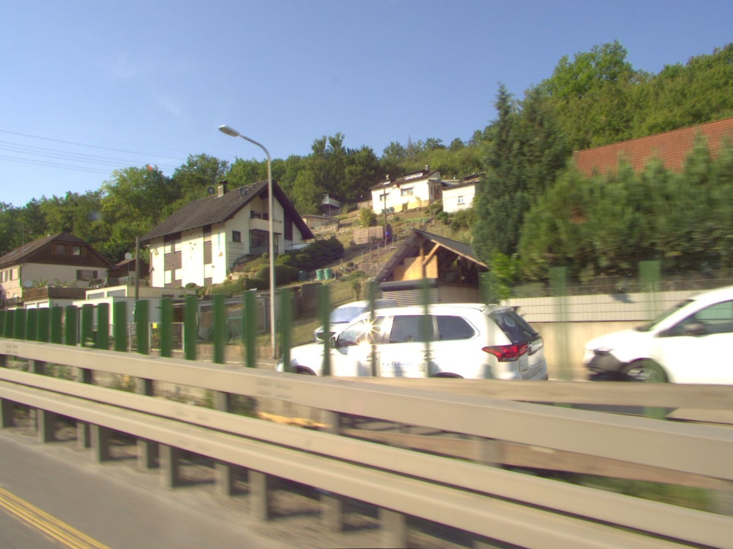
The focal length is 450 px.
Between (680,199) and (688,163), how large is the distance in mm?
838

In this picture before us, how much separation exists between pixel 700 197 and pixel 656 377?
13.6ft

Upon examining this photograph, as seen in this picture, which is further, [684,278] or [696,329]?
[684,278]

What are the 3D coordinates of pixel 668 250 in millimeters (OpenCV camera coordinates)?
(6408, -492, 9435)

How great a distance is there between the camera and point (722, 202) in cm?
874

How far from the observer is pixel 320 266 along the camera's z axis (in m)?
43.0

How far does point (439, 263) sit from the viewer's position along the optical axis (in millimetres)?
24221

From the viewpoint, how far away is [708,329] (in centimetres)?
678

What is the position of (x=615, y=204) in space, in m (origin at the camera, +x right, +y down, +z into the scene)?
(5.55, -1.50, 9.93)

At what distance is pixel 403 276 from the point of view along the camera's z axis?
20875 millimetres

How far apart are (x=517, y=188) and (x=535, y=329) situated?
1149 cm

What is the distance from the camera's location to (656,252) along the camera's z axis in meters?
9.75

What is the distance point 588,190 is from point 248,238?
36.6 m

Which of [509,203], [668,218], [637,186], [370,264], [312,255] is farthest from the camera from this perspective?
[312,255]

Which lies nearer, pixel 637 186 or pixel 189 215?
pixel 637 186

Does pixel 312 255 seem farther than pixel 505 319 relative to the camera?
Yes

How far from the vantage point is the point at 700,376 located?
22.7ft

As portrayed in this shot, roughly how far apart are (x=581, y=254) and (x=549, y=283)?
1370 millimetres

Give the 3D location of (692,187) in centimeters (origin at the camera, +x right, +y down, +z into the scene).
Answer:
(672, -172, 917)

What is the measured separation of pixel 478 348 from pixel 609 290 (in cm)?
666

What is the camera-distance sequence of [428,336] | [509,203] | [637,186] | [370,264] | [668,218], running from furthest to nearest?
[370,264] → [509,203] → [637,186] → [668,218] → [428,336]

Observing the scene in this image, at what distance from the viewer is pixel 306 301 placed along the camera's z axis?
25.8 meters

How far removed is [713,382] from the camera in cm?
682
